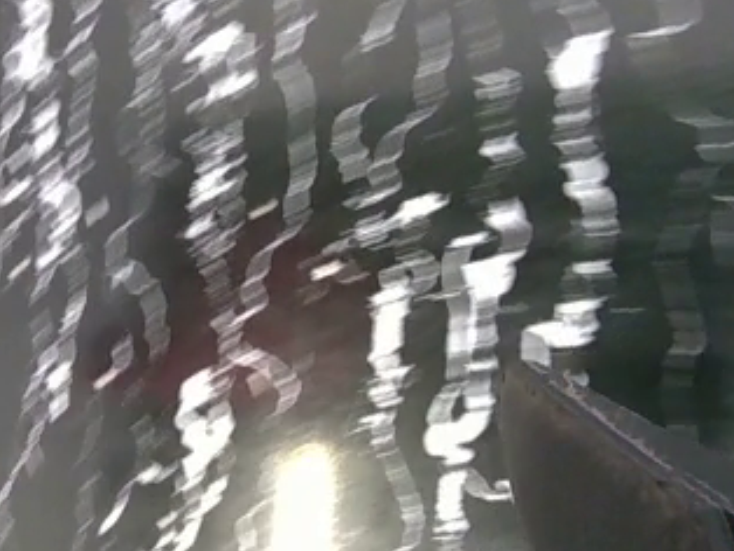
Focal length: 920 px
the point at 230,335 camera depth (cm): 47.1
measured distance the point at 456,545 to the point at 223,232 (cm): 19.5
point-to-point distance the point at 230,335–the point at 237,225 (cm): 5.8
